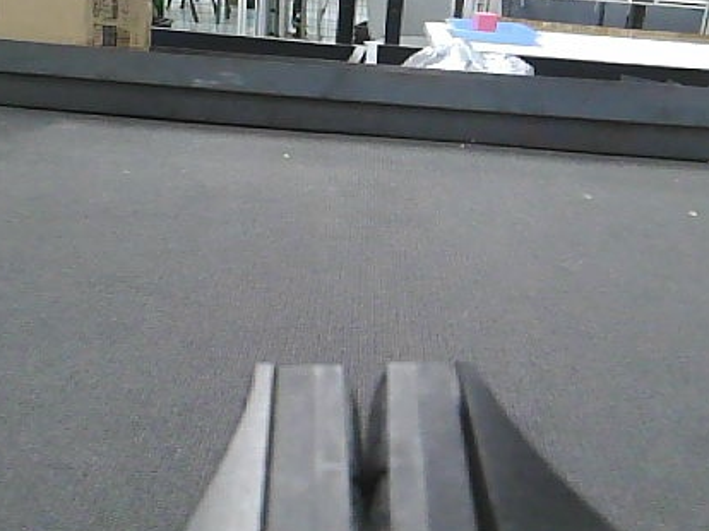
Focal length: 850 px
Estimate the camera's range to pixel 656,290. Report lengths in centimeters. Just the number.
60.5
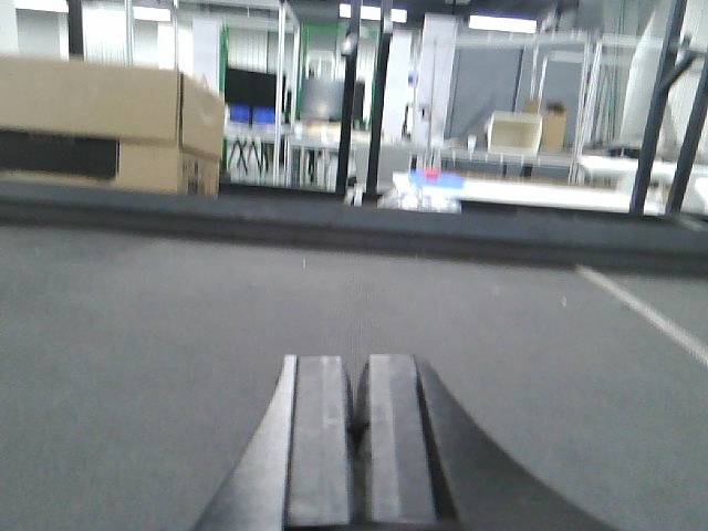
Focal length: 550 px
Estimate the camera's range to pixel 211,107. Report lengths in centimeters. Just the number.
107.8
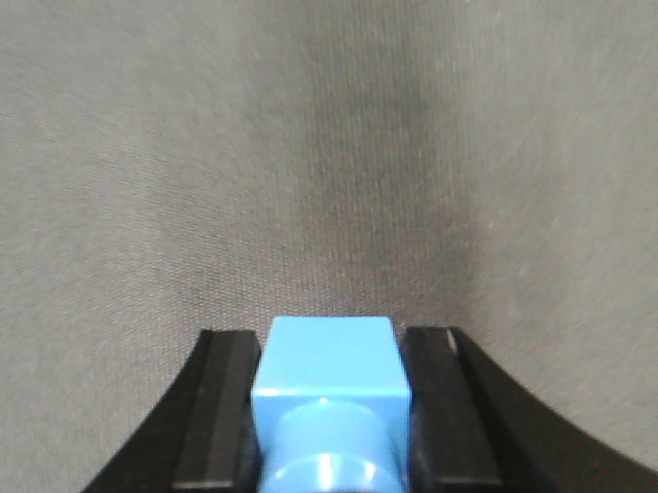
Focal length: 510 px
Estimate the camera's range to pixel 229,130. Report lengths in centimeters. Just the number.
22.3
